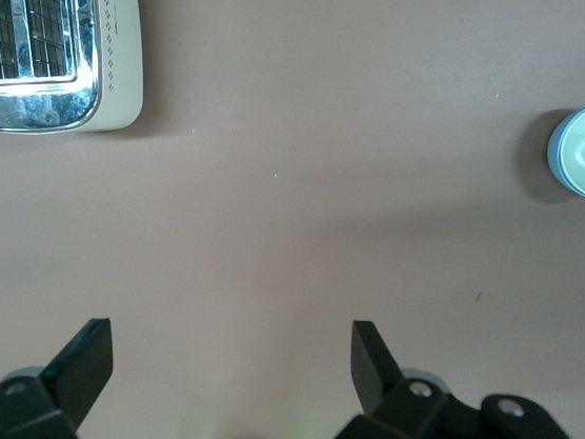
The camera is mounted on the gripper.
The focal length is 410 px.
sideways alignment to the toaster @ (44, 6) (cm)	left by 22.4
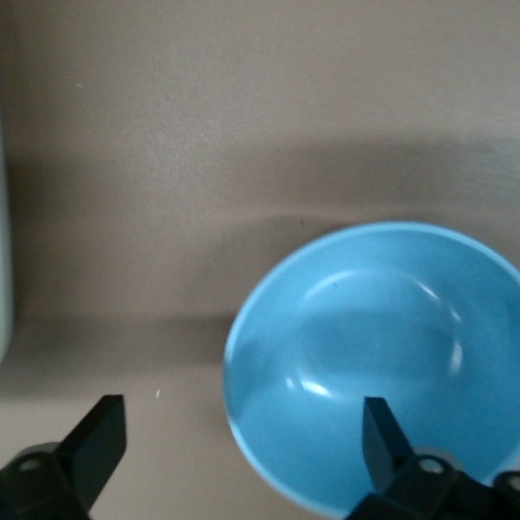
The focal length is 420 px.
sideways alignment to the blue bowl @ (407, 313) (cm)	right by 7.8
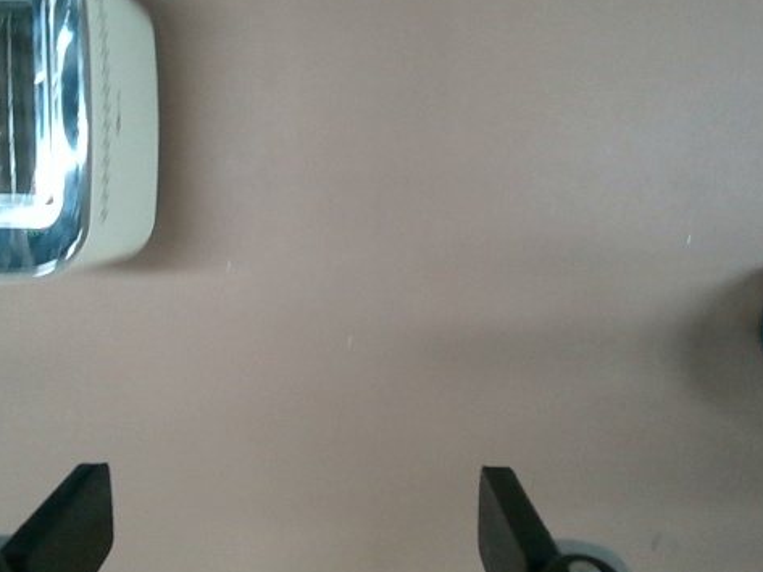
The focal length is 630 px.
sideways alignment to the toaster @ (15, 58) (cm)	left by 22.8
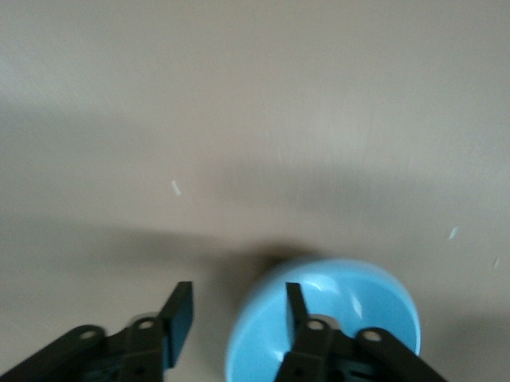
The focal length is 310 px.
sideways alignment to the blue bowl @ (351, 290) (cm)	right by 8.0
